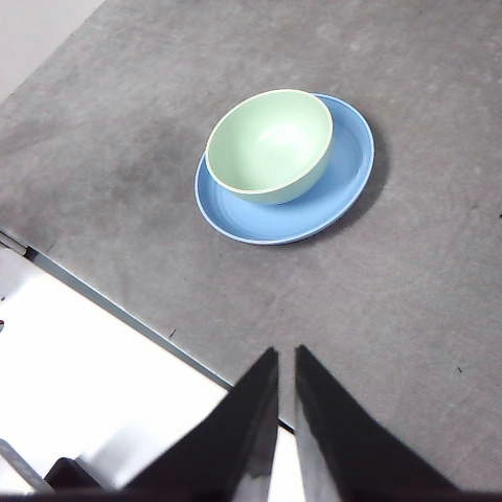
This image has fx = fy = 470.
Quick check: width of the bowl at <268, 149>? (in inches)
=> Maybe 5.1 inches.
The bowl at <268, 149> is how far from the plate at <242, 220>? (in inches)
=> 3.6 inches
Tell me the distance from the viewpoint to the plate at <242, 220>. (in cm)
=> Roughly 50.2 centimeters.
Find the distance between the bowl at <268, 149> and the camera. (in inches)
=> Somewhere near 21.0 inches.
